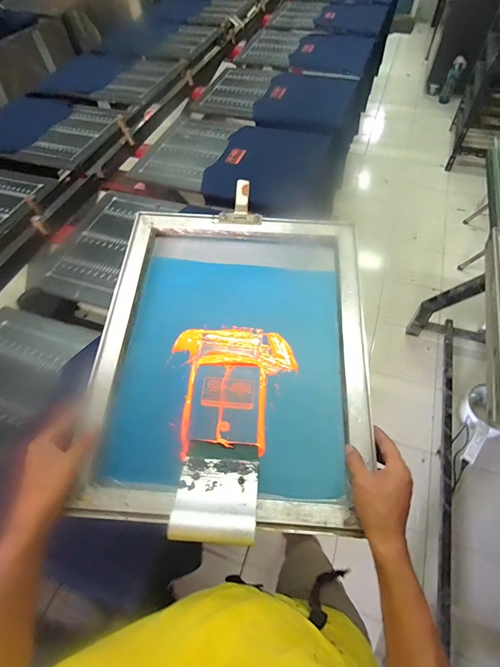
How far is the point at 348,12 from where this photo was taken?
5.675ft

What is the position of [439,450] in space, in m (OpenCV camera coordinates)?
(0.717, 0.444, 1.260)

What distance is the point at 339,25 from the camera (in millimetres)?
1658

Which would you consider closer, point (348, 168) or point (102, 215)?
point (102, 215)

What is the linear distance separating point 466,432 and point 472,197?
146.8 centimetres

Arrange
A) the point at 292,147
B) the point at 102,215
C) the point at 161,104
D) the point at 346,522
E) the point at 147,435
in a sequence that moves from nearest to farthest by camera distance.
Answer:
the point at 346,522 → the point at 147,435 → the point at 102,215 → the point at 292,147 → the point at 161,104

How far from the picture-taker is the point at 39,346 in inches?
28.87

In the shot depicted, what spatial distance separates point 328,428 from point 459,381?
1209 mm

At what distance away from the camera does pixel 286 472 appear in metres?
0.464

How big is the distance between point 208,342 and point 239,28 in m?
1.807

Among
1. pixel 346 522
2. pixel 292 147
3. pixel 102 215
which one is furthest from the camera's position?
pixel 292 147

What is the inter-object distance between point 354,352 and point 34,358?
0.659 metres

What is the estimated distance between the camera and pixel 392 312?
1.694m

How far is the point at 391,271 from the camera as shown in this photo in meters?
1.870

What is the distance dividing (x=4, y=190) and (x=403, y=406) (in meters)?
1.748

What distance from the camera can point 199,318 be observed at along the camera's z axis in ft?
1.863

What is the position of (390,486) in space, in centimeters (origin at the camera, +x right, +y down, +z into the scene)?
(16.3, 17.8, 38.6)

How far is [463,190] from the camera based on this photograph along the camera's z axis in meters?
2.025

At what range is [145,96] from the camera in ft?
4.313

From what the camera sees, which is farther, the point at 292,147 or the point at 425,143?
the point at 425,143

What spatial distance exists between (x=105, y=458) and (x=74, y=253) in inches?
23.95

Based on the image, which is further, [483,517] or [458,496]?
[458,496]

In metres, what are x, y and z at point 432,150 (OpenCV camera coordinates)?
(1.241, -1.244, 2.260)
